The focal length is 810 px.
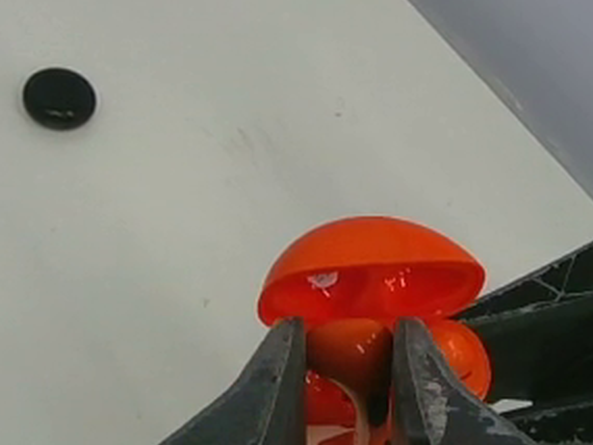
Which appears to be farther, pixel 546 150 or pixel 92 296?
pixel 546 150

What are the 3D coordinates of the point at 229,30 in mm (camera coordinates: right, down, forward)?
(-55, -164, 700)

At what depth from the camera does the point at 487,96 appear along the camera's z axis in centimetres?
77.2

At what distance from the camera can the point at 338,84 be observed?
70.8cm

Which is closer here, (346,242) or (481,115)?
(346,242)

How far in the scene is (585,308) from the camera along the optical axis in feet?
0.60

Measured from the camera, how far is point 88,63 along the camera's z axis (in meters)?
0.62

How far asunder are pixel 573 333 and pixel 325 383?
2.84 inches

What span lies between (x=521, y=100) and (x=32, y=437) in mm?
597

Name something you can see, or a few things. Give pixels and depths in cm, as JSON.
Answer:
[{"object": "black round case", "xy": [61, 98], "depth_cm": 57.7}, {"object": "case lid", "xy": [371, 267], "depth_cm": 15.7}]

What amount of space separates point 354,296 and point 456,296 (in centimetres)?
2.2

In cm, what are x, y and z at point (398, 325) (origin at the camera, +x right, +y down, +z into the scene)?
(1.8, 1.8, 13.8)

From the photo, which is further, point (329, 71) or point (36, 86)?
point (329, 71)

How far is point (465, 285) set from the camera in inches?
6.44

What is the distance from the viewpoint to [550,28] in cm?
78.9

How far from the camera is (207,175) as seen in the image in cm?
60.1

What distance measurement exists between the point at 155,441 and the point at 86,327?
0.270 ft

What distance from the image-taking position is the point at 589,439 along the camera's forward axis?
16.5 cm
